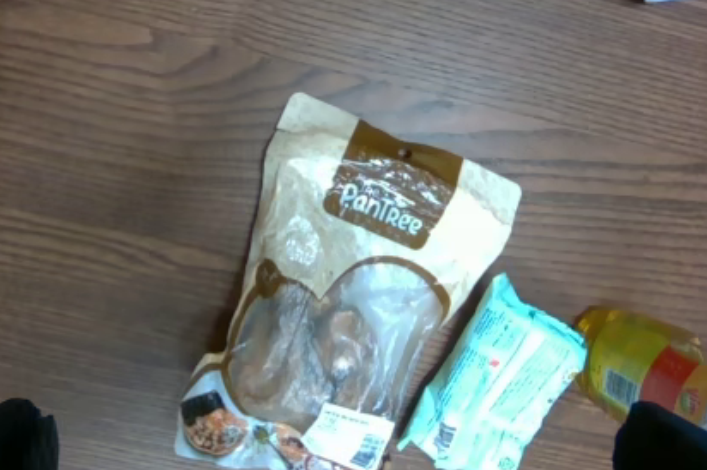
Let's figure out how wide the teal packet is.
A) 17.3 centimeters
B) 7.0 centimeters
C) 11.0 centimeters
B
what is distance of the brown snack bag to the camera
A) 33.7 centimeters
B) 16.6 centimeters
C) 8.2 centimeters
A
